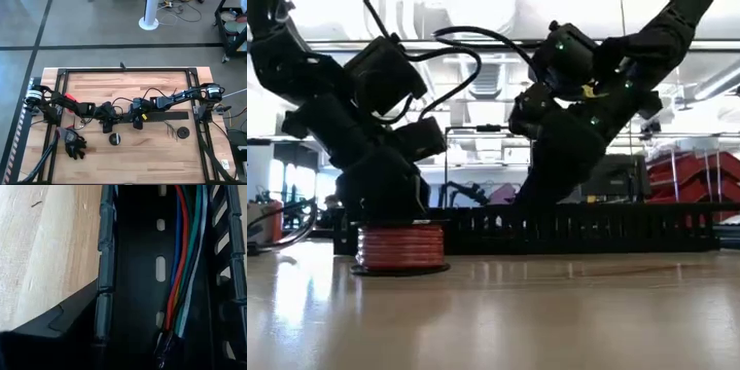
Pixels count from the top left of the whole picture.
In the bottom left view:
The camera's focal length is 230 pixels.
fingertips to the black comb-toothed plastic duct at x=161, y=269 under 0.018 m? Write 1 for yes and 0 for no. 1
